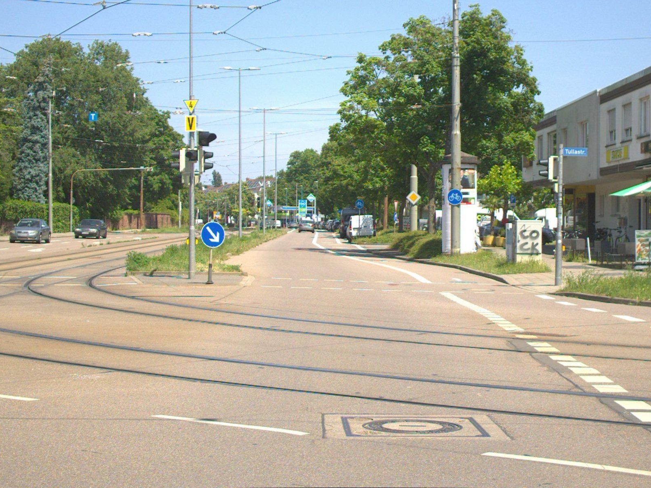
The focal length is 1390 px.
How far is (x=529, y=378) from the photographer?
518 inches

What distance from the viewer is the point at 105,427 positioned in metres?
9.58

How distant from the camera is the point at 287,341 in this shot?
1689 centimetres

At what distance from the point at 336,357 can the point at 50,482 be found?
25.4 ft

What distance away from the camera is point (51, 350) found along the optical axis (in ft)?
50.4

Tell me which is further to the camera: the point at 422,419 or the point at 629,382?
the point at 629,382

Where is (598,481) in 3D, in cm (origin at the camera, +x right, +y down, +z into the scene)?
(153, 133, 783)

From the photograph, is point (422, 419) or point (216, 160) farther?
point (216, 160)

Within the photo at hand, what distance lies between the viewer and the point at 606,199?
71.6m

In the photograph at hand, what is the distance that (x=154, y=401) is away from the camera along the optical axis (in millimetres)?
11034

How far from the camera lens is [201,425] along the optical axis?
978cm

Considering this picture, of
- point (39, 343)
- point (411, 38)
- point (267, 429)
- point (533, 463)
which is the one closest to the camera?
point (533, 463)

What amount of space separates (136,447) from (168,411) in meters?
1.75

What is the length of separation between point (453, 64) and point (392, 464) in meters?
53.9

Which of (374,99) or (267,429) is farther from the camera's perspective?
(374,99)

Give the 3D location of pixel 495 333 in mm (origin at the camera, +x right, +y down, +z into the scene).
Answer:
(2277, 1188, 18627)

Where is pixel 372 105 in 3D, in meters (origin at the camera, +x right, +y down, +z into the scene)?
(2.22, -6.51, 66.01)

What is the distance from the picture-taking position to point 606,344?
56.0 feet

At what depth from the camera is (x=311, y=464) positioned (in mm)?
8196

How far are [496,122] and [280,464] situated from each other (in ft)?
177

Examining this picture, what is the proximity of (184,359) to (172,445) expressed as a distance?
5.69 metres

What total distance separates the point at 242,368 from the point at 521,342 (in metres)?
4.75

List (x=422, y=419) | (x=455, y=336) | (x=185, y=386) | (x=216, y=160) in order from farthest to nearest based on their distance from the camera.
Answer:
1. (x=216, y=160)
2. (x=455, y=336)
3. (x=185, y=386)
4. (x=422, y=419)
